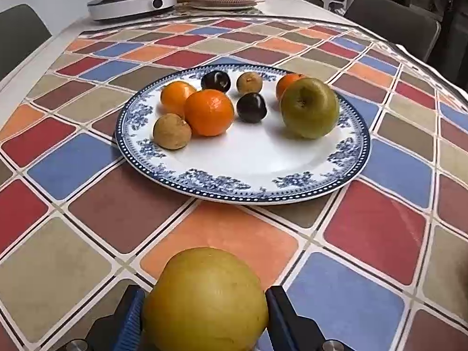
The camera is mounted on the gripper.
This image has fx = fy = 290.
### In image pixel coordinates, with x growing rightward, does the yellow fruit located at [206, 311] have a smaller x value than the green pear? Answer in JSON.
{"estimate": "yes"}

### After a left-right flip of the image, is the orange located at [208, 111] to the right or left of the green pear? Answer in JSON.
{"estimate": "right"}

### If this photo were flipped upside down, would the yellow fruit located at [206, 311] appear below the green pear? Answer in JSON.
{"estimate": "no"}

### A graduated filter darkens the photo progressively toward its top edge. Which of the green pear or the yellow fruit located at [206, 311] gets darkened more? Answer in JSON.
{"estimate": "the green pear"}

